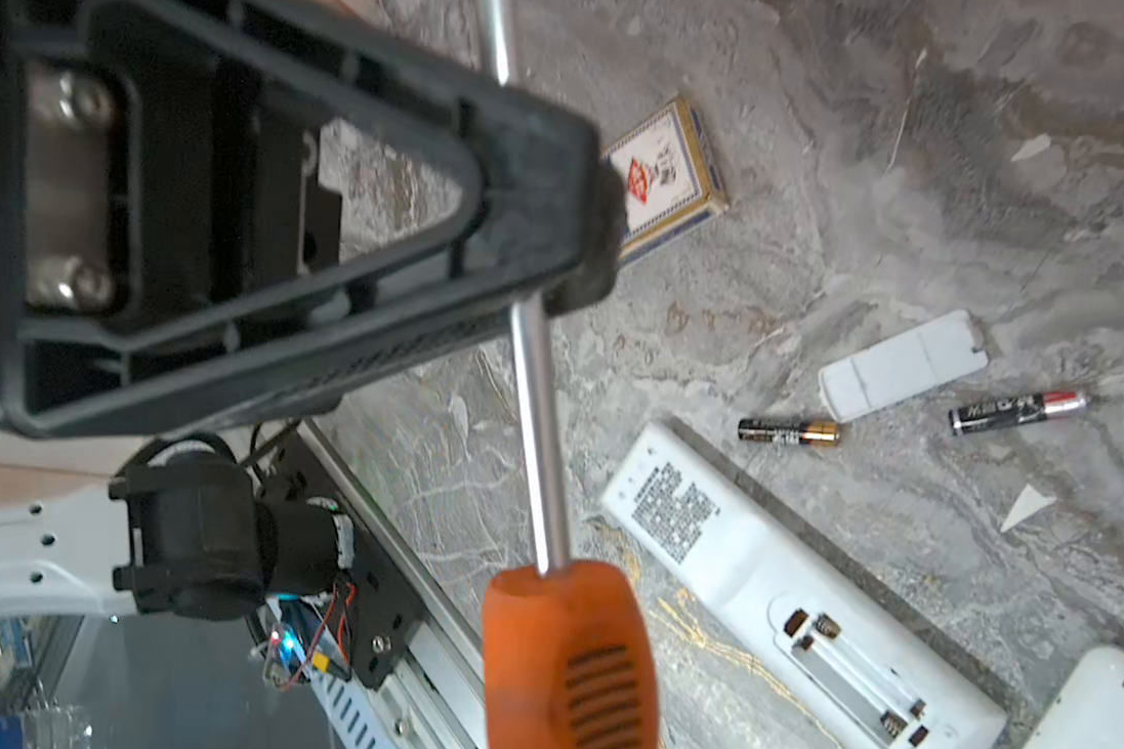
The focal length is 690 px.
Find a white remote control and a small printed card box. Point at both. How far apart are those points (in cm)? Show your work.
White remote control: at (786, 583), depth ≈ 29.0 cm
Small printed card box: at (666, 173), depth ≈ 34.8 cm
Offset in the image plane ≈ 18.9 cm
Depth offset = 34.8 − 29.0 = 5.8 cm
Straight-line distance = √(offset in the image plane² + depth offset²) = √(18.9² + 5.8²) = 19.8 cm
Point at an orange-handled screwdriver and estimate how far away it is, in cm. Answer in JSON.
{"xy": [574, 734], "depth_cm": 7.6}
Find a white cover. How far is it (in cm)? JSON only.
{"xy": [902, 363], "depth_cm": 28.7}
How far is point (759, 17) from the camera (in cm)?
34.5
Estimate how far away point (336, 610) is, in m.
0.477
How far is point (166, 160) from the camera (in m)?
0.096
